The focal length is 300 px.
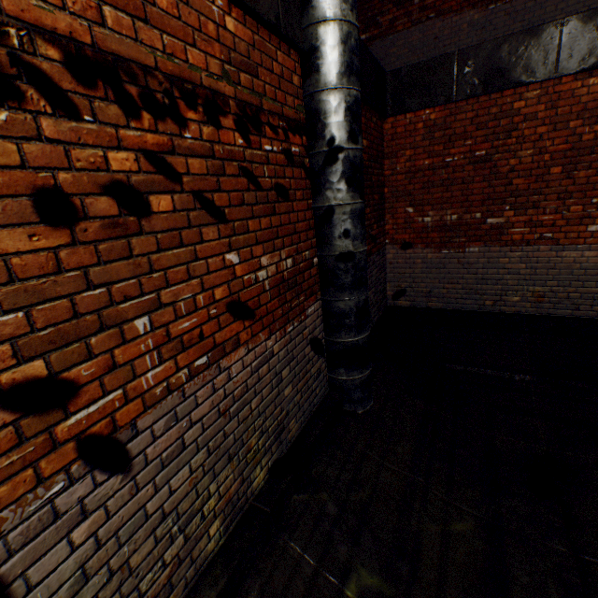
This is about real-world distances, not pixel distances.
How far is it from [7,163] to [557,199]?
20.5 ft

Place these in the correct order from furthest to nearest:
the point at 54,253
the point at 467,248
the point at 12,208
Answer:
the point at 467,248, the point at 54,253, the point at 12,208

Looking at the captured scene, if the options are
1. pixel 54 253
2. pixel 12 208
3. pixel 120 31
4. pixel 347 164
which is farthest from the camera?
pixel 347 164

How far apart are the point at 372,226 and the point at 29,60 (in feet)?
15.1

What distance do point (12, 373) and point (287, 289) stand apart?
196 cm

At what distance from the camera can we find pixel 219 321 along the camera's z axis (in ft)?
6.66

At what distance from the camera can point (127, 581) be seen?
155 centimetres

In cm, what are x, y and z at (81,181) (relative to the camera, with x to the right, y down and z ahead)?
(-92, -50, 127)

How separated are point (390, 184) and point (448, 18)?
3961mm

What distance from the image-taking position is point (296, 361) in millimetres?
3020

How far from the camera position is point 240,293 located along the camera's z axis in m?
2.21

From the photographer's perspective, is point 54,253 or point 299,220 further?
point 299,220

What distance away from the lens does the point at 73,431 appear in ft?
4.24

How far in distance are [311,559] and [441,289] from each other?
4.94m

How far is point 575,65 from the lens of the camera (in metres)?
4.07

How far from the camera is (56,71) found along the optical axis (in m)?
1.17

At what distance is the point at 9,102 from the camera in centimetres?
106

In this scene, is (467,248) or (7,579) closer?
(7,579)

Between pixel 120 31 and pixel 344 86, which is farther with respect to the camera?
pixel 344 86

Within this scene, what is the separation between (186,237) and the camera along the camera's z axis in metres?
1.76

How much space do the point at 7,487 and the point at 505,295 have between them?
21.1 ft

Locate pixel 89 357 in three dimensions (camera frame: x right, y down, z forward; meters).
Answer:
(-0.93, 0.26, 1.33)

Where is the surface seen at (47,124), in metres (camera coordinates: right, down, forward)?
(-0.97, -0.67, 1.16)
